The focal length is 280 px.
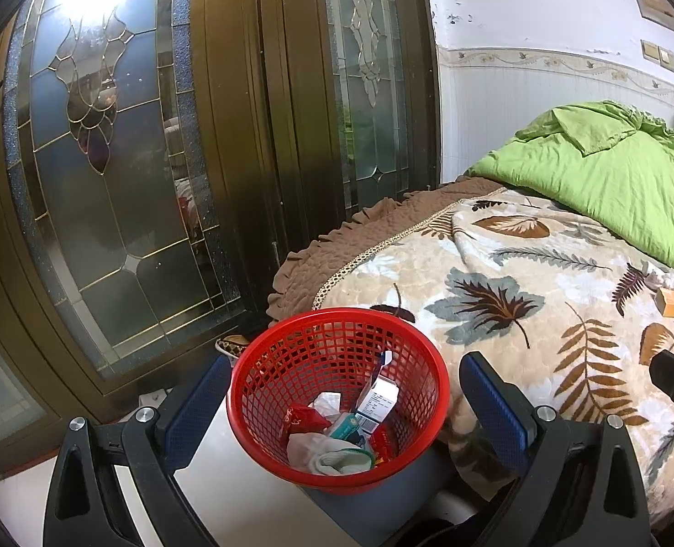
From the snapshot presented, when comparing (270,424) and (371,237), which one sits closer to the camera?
(270,424)

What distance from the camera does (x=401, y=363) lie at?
11.51 inches

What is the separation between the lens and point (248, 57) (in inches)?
20.21

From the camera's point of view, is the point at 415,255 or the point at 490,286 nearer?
the point at 490,286

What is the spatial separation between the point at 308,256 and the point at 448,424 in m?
0.338

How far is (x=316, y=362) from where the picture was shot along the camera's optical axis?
0.338 metres

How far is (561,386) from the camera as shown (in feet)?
0.621

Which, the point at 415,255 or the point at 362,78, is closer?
the point at 415,255

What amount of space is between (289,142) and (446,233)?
1.601ft

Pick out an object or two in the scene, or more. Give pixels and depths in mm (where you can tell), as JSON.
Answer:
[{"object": "red basket", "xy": [339, 394], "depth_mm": 347}, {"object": "glass door", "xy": [119, 175]}]

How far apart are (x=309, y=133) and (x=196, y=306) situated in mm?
573

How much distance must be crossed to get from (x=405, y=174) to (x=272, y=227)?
1.987ft

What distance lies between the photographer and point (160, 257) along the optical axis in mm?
589

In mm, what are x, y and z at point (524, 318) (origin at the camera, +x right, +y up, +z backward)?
(212, -51, -263)

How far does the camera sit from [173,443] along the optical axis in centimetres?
6.2

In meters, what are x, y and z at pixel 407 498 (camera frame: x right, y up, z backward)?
(0.080, -0.267, -0.245)

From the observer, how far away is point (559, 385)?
0.191m

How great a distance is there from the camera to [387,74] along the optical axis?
0.808 m
